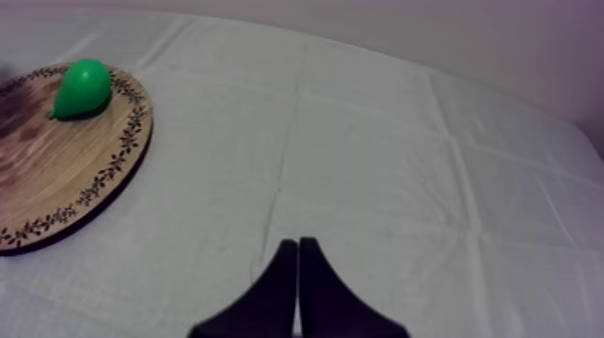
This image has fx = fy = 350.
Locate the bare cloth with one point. (377, 162)
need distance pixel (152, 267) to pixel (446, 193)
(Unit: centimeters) 32.5
